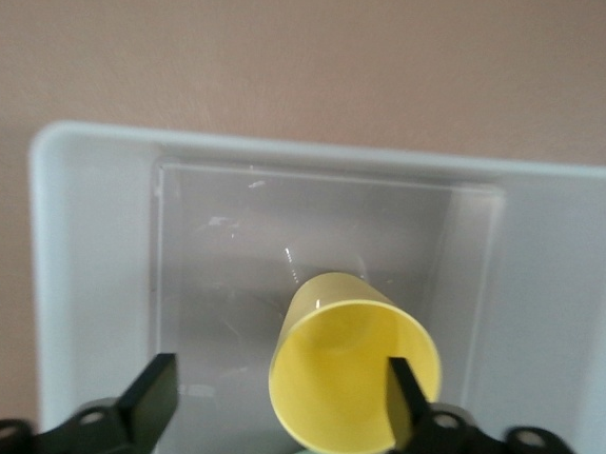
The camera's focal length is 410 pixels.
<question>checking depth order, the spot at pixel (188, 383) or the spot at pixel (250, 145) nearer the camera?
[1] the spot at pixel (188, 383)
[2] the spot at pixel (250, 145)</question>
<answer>2</answer>
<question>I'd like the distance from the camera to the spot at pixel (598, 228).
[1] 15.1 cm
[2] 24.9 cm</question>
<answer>2</answer>
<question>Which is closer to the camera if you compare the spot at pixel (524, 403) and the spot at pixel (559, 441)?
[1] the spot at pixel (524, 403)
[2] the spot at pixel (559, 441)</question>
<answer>2</answer>
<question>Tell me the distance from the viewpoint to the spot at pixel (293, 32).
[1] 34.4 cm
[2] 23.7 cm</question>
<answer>2</answer>
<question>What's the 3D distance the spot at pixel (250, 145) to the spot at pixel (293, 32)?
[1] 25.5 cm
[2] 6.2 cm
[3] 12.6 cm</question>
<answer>3</answer>
